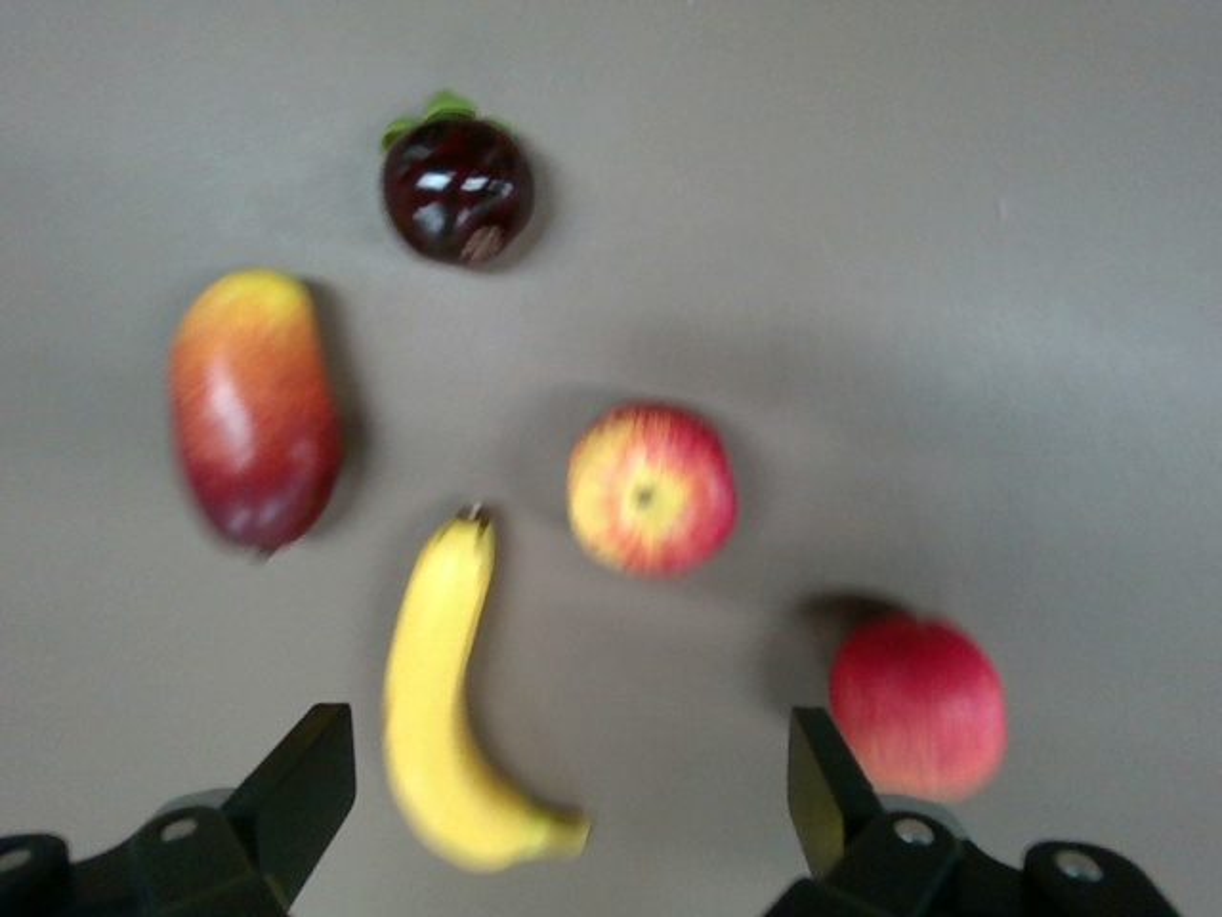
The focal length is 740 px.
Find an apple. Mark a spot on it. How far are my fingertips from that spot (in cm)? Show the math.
Where the fingertips would meet: pixel (570, 746), depth ≈ 16.4 cm
Apple: pixel (652, 478), depth ≈ 29.2 cm
Forward = object depth − fingertip depth = 29.2 − 16.4 = 12.8 cm
Right of the fingertips ≈ 2.4 cm
Down from the fingertips ≈ -5.8 cm
Straight-line distance = √(forward² + right² + down²) = √(12.8² + 2.4² + (-5.8)²) = 14.3 cm
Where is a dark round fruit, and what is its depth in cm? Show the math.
Location: (455, 172)
Edge pixels: (384, 189), (533, 189)
Size in pixels = 533 − 384 = 149 px
Physical size ≈ 5.7 cm
Depth = focal length × physical size / size in pixels = 740 × 5.7 / 149 = 28.3 cm
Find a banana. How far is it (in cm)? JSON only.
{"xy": [468, 812], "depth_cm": 36.1}
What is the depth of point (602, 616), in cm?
37.3
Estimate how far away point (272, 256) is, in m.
0.333
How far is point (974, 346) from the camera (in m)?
0.341
